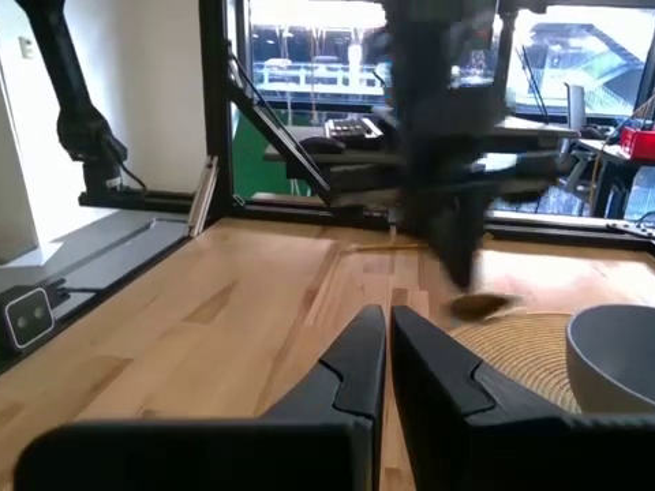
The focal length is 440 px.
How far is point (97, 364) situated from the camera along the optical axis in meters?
0.388

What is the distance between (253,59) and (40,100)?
1.567 metres

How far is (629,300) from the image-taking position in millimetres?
532

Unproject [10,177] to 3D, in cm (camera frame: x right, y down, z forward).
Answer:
(-156.5, -33.3, 225.3)

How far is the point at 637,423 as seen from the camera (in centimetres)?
3.5

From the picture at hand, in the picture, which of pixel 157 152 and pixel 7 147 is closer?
pixel 7 147

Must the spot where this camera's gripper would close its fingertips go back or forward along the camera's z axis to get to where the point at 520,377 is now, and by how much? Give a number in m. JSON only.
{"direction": "forward", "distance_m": 0.270}

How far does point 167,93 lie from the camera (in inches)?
125.44

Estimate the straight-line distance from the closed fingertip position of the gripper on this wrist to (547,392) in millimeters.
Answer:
321

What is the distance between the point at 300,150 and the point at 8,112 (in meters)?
2.063

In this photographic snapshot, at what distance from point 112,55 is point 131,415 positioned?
11.208 ft

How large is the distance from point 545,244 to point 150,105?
3.150 meters

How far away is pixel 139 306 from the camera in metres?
0.485

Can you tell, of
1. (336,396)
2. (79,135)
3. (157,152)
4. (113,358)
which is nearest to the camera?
(336,396)

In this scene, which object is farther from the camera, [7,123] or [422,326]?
[7,123]

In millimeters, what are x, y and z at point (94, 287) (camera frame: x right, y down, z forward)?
(-266, 48, 520)

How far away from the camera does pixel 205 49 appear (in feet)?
2.316

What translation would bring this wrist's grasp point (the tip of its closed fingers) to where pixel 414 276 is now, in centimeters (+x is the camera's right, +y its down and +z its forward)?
(9.9, 2.2, 47.6)

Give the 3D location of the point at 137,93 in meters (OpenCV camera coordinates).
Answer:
(-1.346, -1.078, 3.206)

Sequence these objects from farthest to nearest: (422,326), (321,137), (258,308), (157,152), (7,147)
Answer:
(157,152), (7,147), (321,137), (258,308), (422,326)

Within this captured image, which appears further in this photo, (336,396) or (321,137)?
(321,137)

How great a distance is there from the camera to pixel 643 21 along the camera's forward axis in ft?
9.709

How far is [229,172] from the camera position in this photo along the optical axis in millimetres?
771

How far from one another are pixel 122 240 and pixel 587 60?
349.6 centimetres

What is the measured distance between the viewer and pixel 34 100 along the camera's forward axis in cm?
228.0

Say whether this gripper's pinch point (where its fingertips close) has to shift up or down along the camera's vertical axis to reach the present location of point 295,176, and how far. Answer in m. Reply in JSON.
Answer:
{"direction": "up", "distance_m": 0.139}

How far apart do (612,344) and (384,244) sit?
0.379 meters
